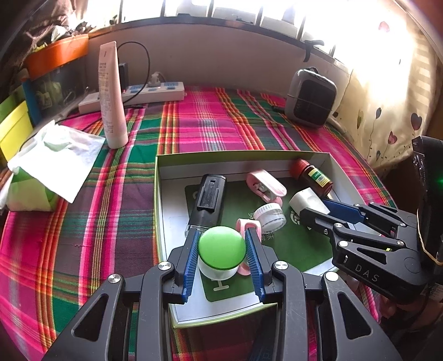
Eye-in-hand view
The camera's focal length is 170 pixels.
Q1. depth check: the green-topped white knob at (x=222, y=253) vs the spot at (x=317, y=265), which is farther
A1. The spot at (x=317, y=265).

Q2. The spot at (x=231, y=271) and the spot at (x=259, y=202): which of them is farther from the lens?
A2. The spot at (x=259, y=202).

Q3. For the log: distance between the spot at (x=231, y=271) and the green-topped white knob at (x=222, y=253)?
A3. Approx. 24 mm.

Q4. Need depth of the spot at (x=361, y=250) from the camera.
A4. Approx. 83 mm.

Q5. I wonder if the spot at (x=112, y=219) is further away from the camera than the spot at (x=125, y=67). True or false?
A5. False.

Q6. Straight-line distance, the spot at (x=112, y=219) to the spot at (x=136, y=56)?
A6. Approx. 486 mm.

Q7. Determine whether the spot at (x=136, y=56) is positioned at a distance of less than 780 mm from the camera. True or false?
A7. True.

